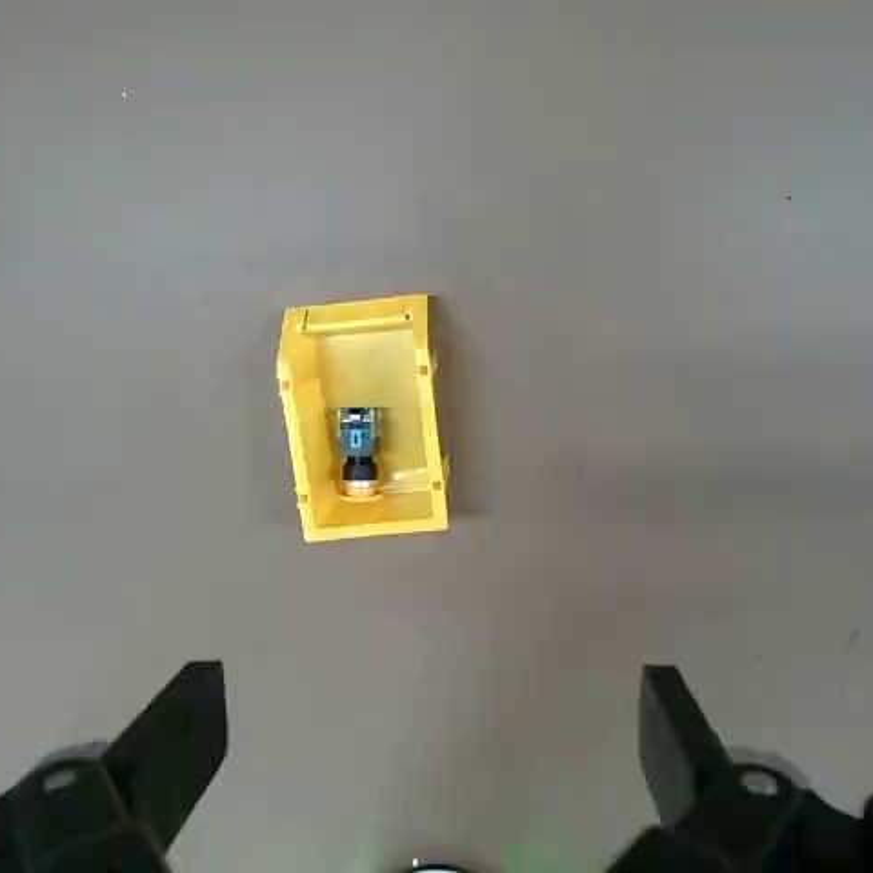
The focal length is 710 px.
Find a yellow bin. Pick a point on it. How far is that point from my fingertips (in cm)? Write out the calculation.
Where the fingertips would meet: at (436, 675), depth ≈ 15.6 cm
Yellow bin: at (359, 353), depth ≈ 58.3 cm
Ahead = object depth − fingertip depth = 58.3 − 15.6 = 42.7 cm
Right of the fingertips ≈ -8.6 cm
Down from the fingertips ≈ -12.7 cm
Straight-line distance = √(ahead² + right² + down²) = √(42.7² + (-8.6)² + (-12.7)²) = 45.4 cm
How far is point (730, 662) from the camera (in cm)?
65.0
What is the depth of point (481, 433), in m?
0.606
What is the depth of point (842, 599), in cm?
63.4
